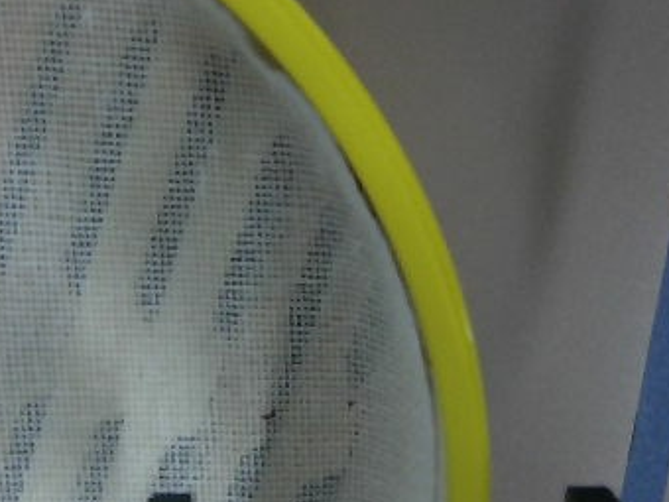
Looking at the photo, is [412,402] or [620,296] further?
[620,296]

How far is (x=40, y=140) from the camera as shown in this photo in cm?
15.4

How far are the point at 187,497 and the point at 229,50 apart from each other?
0.07 meters

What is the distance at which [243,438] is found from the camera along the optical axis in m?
0.17

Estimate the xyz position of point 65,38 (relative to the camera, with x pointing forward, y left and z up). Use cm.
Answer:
(15.0, 4.5, 3.6)

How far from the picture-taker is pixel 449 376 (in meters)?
0.13

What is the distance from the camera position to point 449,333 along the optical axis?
130 millimetres

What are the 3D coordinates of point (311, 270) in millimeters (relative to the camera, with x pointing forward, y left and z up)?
(161, 4, -3)

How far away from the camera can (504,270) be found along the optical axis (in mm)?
193

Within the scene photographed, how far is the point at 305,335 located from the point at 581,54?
8.0cm

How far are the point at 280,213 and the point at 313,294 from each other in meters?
0.02

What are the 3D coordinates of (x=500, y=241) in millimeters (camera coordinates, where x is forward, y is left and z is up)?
(191, -35, 2)

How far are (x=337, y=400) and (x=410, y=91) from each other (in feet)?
0.21

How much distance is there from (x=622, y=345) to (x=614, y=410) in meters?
0.01

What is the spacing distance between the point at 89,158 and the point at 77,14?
24 mm

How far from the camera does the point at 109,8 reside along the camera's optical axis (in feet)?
0.49

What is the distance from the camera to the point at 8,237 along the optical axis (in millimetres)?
158

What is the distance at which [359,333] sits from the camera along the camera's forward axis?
0.16m

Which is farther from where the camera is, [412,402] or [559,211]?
[559,211]

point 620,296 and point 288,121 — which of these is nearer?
point 288,121

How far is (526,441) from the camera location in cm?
20.2
